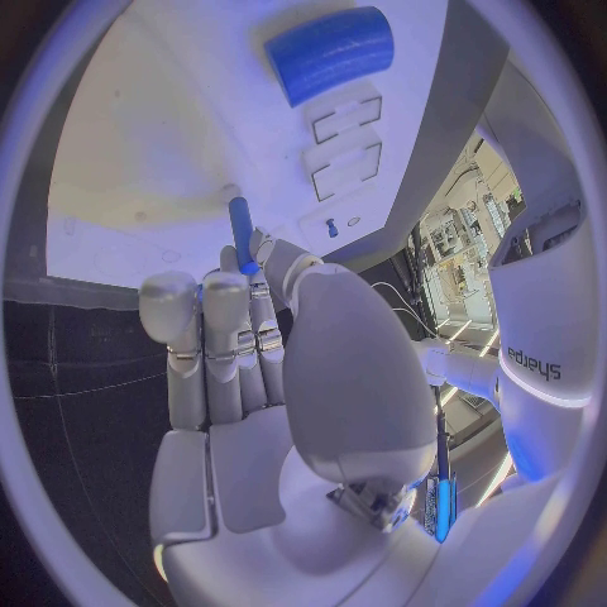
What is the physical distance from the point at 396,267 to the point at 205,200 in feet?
2.562

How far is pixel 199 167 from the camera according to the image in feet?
0.330

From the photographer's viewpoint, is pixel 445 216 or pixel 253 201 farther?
pixel 445 216

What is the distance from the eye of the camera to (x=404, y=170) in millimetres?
181

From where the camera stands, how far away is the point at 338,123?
0.321ft

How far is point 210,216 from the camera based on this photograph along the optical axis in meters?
0.149

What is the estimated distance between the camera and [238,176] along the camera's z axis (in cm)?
12.4

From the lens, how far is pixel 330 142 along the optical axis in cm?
11.1

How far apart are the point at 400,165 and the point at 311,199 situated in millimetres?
125

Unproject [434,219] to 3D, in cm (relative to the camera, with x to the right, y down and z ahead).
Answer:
(240.9, -118.2, 231.8)

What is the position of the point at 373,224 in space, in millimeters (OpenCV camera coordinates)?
(151, -125, 308)

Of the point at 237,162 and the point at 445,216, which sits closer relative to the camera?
the point at 237,162

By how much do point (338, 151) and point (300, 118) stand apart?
39mm

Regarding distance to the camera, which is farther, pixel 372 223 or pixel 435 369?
pixel 435 369

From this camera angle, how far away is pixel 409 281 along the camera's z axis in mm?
676

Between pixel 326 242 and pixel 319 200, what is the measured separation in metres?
0.145

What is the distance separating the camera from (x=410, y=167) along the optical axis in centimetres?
17.8
